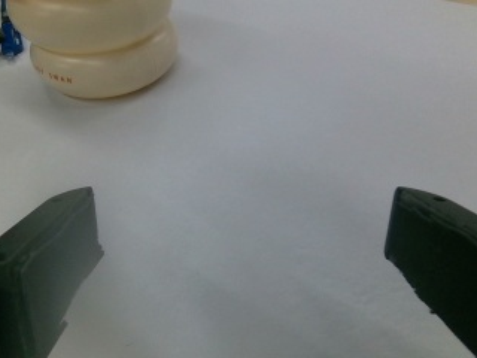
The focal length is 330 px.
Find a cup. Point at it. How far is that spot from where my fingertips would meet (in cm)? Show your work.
Where the fingertips would meet: pixel (238, 197), depth: about 11.2 cm
Cup: pixel (94, 45), depth: about 18.7 cm
Forward = object depth - fingertip depth = 18.7 - 11.2 = 7.5 cm
Right of the fingertips: about -7.7 cm
Down from the fingertips: about -8.4 cm
Distance = sqrt(forward^2 + right^2 + down^2) = sqrt(7.5^2 + (-7.7)^2 + (-8.4)^2) = 13.6 cm
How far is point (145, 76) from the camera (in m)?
0.212
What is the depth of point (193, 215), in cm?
15.3
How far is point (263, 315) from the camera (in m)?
0.121
